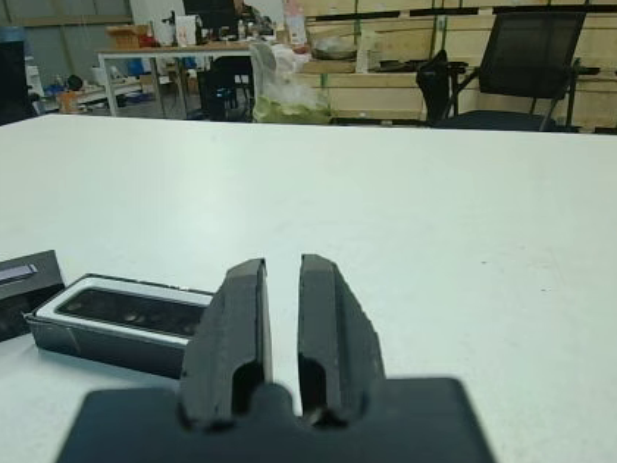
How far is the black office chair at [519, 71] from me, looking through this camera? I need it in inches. 90.4 inches
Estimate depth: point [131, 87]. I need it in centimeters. 426.3 centimeters
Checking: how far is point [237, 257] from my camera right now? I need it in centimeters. 31.5 centimeters
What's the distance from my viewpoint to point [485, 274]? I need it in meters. 0.287 meters
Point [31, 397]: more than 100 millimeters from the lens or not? Yes
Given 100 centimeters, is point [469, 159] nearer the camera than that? Yes
